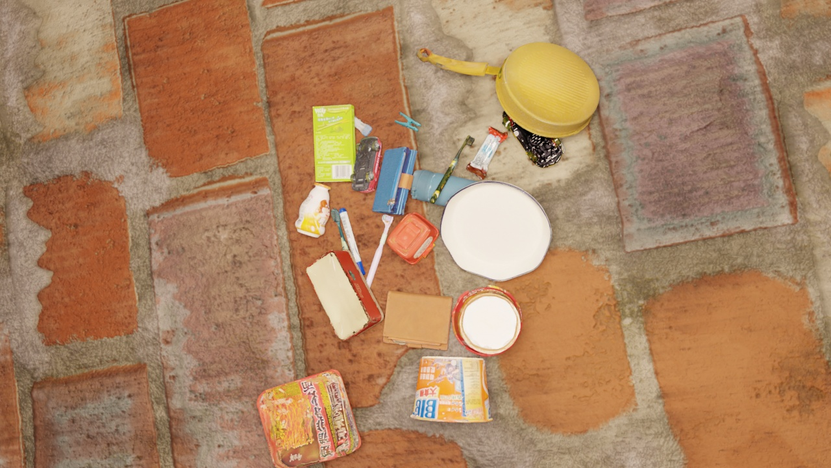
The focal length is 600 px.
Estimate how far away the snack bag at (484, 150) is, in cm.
118.1
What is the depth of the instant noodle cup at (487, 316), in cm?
110.8
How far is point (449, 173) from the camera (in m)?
1.150
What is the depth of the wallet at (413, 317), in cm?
118.0
